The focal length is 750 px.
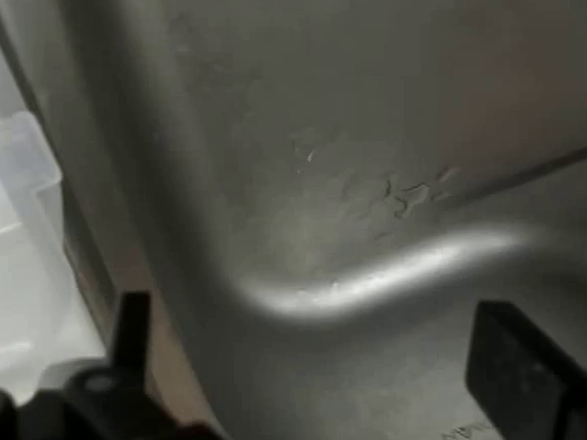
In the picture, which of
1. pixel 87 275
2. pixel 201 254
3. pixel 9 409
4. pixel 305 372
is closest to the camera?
pixel 9 409

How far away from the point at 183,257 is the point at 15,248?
0.683ft

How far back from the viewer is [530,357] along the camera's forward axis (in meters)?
0.145

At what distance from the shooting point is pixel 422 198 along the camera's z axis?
0.514 meters

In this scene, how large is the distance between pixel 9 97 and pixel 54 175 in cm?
3.1

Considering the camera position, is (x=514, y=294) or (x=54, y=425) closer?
(x=54, y=425)

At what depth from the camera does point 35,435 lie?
109mm

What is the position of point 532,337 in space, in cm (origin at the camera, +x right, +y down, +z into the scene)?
(4.5, 2.2, 15.0)

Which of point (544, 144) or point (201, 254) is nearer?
point (201, 254)

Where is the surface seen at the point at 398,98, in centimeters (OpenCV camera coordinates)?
(6.3, -7.4, 48.0)

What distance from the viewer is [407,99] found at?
48.2 cm

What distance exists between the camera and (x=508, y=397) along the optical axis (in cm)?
15.3

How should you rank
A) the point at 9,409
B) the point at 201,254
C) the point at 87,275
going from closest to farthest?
the point at 9,409 → the point at 87,275 → the point at 201,254

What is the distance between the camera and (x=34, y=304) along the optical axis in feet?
0.859

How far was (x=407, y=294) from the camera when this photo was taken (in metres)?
0.534

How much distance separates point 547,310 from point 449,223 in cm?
9.2

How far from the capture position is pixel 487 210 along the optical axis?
53.3 cm

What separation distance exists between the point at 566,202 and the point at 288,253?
0.198m

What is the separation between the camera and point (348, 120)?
1.561 feet

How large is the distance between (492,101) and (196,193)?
197 millimetres

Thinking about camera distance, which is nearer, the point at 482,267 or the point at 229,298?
the point at 229,298

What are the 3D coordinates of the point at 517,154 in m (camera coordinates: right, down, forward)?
(0.144, -0.042, 0.523)

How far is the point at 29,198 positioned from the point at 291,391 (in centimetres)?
31.2
